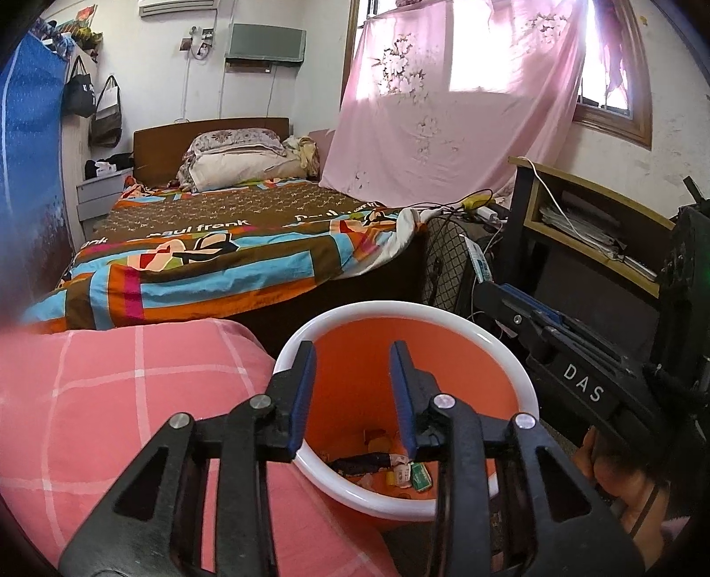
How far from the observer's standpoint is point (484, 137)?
2.758 ft

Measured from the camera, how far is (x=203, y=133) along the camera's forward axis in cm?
161.3

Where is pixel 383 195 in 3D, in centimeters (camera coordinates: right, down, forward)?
(17.2, -44.9, 134.3)

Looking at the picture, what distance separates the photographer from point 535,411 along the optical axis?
0.202 m

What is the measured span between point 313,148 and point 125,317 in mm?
1876

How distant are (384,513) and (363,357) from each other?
233 mm

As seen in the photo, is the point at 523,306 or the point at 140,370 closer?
the point at 523,306

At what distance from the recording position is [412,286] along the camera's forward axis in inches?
32.35

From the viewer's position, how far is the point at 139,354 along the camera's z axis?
7.73 inches

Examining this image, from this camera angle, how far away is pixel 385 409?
1.391 ft

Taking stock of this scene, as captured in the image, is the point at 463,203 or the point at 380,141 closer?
the point at 463,203

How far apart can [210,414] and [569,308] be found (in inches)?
38.77

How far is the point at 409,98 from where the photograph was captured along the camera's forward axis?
3.597 feet

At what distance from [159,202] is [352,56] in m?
1.528

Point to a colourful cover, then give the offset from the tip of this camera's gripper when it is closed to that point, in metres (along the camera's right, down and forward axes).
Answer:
(222, 240), offset (-0.373, -0.160, 0.599)

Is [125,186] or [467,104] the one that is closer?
[467,104]

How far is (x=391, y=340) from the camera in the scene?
36.3 cm

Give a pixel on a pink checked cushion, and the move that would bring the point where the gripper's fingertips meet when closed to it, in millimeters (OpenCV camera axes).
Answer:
(132, 399), offset (-173, 58, 20)

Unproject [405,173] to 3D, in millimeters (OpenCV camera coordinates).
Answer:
(268, -529, 1229)
